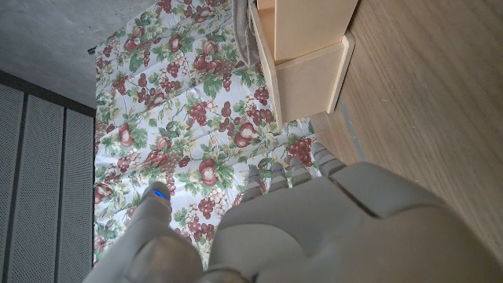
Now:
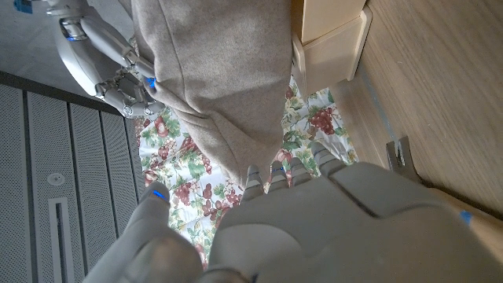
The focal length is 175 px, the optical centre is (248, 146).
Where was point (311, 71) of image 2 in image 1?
[286, 97]
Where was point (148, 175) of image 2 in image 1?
[100, 189]
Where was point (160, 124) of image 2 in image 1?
[125, 132]
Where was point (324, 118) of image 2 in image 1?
[302, 148]
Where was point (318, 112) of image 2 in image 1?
[297, 141]
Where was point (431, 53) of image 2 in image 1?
[425, 93]
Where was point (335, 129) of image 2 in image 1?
[313, 161]
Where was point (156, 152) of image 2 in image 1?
[114, 162]
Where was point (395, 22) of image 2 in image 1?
[381, 52]
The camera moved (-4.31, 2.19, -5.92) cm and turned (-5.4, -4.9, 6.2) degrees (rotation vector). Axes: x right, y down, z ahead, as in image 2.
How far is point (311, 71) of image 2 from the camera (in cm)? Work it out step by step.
In image 1: (286, 97)
Lens distortion: small, but non-square pixels can throw off triangulation
Estimated depth ≈ 33.0 cm
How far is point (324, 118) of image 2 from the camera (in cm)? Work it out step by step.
In image 1: (302, 148)
Lens distortion: small
Without the rotation = (302, 148) rotated by (5.4, 4.9, -6.2) degrees = (318, 124)
Shift in x = 318 − 324 = -6 px, too small to triangulate
Estimated depth ≈ 60.8 cm
